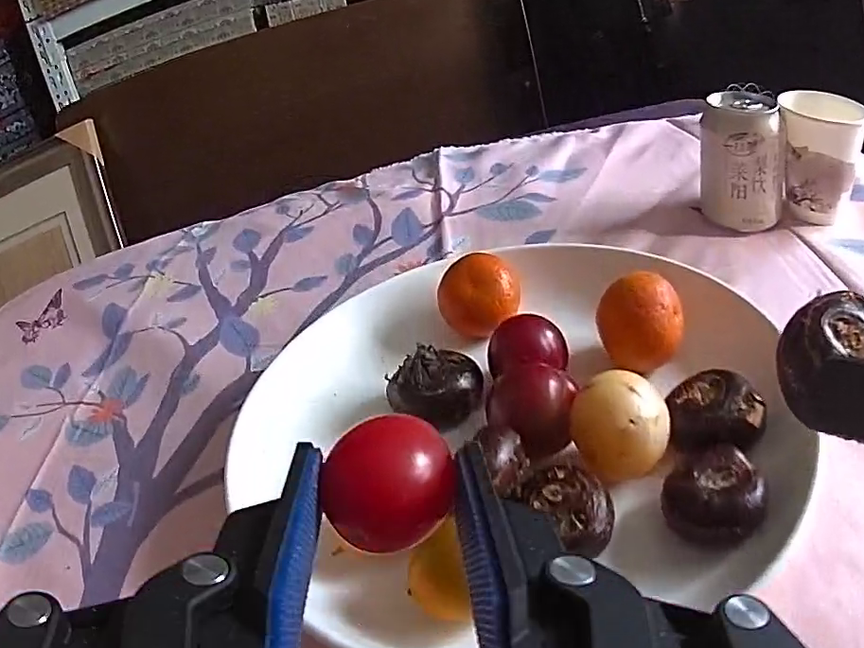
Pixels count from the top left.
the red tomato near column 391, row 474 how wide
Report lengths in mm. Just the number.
30
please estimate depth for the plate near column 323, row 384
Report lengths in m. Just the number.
0.301
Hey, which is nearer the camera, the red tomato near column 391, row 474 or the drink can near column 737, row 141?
red tomato
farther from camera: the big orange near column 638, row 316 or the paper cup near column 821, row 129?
paper cup
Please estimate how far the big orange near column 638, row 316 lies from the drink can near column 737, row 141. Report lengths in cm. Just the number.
18.0
